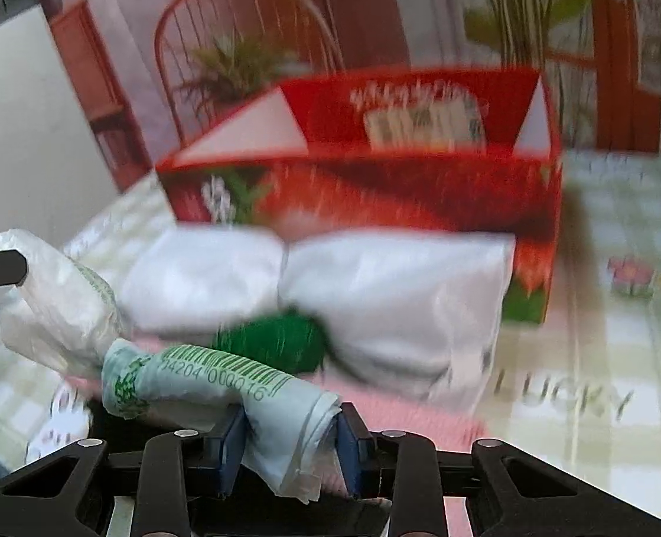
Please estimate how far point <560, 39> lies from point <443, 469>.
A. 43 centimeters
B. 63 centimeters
B.
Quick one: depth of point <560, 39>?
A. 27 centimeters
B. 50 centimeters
B.
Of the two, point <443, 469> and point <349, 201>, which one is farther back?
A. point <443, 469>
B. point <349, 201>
B.
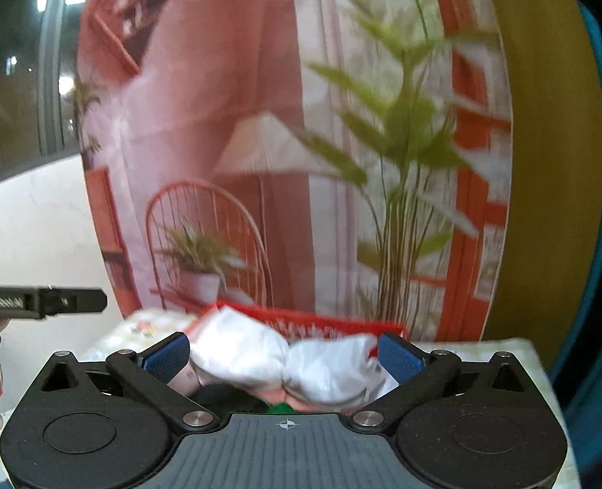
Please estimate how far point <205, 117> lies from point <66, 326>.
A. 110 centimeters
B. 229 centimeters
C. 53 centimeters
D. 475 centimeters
A.
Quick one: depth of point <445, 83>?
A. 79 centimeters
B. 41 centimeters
B.
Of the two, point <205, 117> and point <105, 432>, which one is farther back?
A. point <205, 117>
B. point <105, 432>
A.
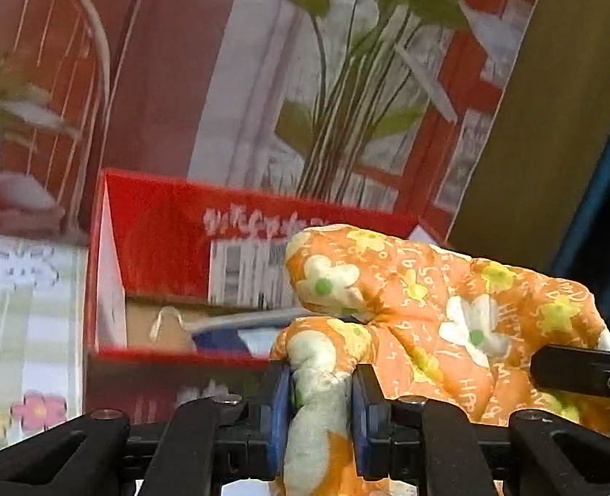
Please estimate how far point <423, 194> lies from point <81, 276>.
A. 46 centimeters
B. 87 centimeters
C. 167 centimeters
A.
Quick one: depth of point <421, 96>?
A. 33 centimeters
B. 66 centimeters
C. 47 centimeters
B.
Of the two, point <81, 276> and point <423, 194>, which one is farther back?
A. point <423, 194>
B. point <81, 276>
A.
